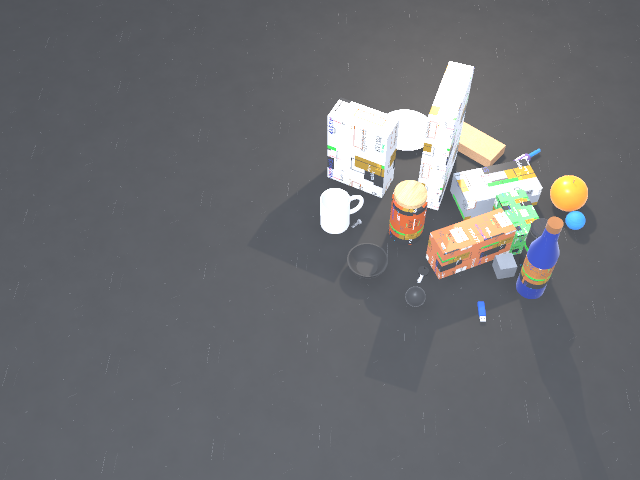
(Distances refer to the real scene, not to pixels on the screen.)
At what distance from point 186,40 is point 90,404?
107.8 centimetres

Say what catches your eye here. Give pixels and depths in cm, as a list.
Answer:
- bowl [367,260]: 171.2 cm
- box [469,243]: 162.7 cm

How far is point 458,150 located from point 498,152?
98mm

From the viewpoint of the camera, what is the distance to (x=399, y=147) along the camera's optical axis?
1893mm

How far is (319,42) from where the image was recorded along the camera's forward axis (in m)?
2.141

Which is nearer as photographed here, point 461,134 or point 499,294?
point 499,294

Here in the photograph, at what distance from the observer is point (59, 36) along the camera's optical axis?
7.095ft

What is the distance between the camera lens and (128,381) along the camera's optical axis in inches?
61.05

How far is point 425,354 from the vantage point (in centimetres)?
158.2

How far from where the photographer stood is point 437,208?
1.792m

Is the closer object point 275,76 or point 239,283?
point 239,283

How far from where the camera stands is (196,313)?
1.641 m

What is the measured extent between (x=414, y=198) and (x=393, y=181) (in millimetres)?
224

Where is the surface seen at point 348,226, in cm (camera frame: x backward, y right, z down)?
(-177.2, 6.5, -3.1)

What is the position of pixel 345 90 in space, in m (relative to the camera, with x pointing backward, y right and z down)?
(-2.031, 0.067, -0.390)

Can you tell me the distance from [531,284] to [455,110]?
39.3cm

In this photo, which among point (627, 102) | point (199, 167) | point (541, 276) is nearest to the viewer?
point (541, 276)

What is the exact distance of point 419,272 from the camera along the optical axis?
169.5 cm
